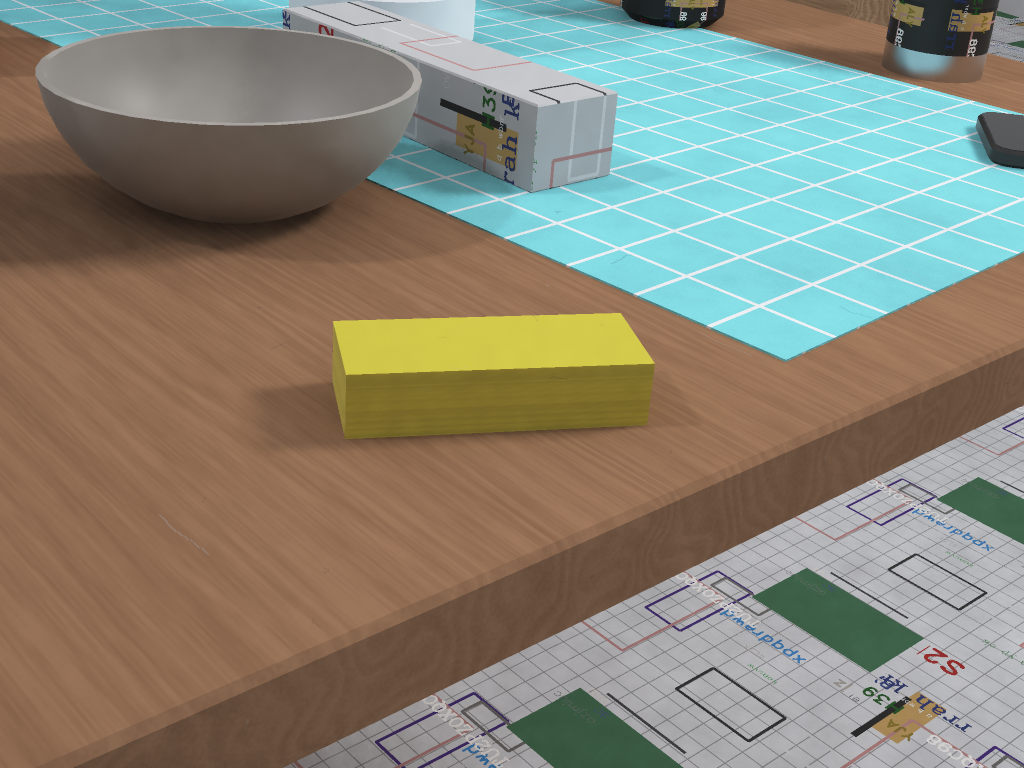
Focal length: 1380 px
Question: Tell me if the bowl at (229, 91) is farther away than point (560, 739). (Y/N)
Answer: N

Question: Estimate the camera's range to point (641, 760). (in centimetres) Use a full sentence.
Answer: The distance from the camera to point (641, 760) is 118.7 cm.

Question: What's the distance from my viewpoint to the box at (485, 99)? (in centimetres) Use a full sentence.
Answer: From the viewpoint of this photo, the box at (485, 99) is 56.2 cm away.

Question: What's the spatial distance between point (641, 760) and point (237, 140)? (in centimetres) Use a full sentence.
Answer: The real-world distance between point (641, 760) and point (237, 140) is approximately 86.2 cm.

